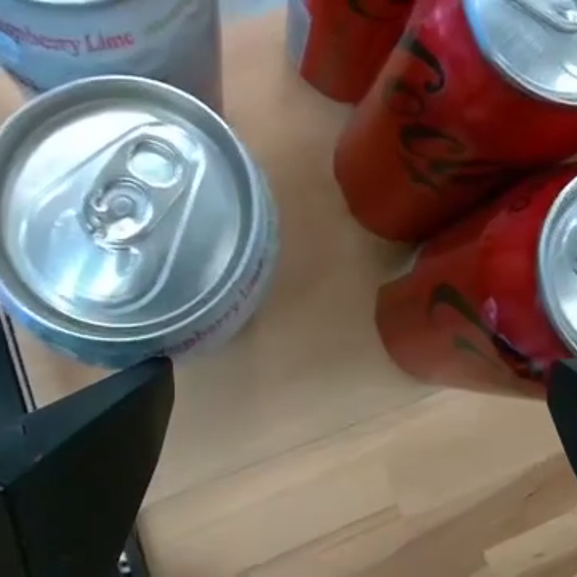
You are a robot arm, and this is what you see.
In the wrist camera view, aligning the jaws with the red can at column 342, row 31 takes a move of 0 cm to the left and 8 cm up.
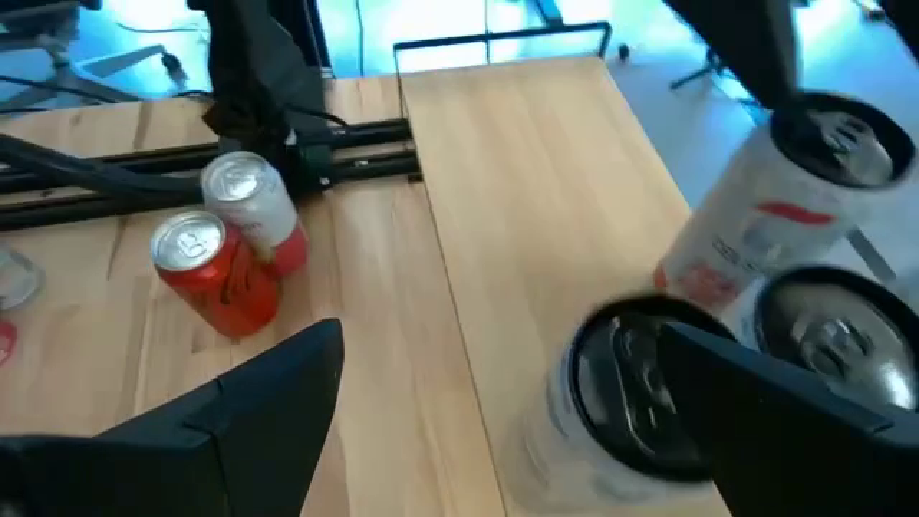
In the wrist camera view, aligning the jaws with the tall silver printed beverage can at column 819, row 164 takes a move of 12 cm to the right and 3 cm up.
